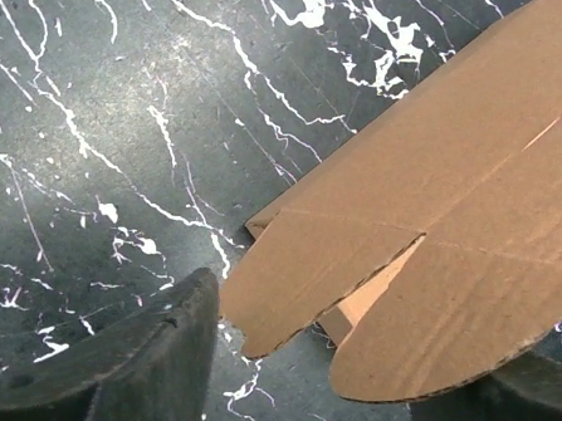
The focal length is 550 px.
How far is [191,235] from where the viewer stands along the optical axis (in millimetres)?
246

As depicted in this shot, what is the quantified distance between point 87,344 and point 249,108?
17.6cm

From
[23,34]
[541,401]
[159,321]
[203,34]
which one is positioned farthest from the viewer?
[203,34]

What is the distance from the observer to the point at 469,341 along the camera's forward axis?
0.273 feet

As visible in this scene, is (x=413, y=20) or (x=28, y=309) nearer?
(x=28, y=309)

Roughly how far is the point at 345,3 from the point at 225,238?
0.130 meters

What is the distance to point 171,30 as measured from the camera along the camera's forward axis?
0.241 meters

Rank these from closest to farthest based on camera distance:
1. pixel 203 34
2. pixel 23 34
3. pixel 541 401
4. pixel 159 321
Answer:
pixel 541 401
pixel 159 321
pixel 23 34
pixel 203 34

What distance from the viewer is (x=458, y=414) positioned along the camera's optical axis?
0.086 meters

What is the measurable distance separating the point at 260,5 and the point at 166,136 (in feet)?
0.250

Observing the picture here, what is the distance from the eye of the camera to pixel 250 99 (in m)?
0.254

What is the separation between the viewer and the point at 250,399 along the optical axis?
25.7 centimetres

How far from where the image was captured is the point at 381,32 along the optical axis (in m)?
0.276

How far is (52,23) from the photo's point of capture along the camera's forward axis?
8.87 inches

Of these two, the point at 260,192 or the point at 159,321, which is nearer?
the point at 159,321

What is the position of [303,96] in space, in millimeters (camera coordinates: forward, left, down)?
(263, -11, -55)

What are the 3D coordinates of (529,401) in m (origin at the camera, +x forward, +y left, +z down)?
(0.060, -0.028, 0.022)

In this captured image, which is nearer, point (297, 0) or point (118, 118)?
point (118, 118)

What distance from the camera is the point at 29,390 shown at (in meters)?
0.068

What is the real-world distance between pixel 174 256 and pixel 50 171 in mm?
61

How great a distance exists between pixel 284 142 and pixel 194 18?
0.225ft

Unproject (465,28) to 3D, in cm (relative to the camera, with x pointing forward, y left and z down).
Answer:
(29.3, -10.2, -10.0)

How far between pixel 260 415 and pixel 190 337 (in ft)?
0.511
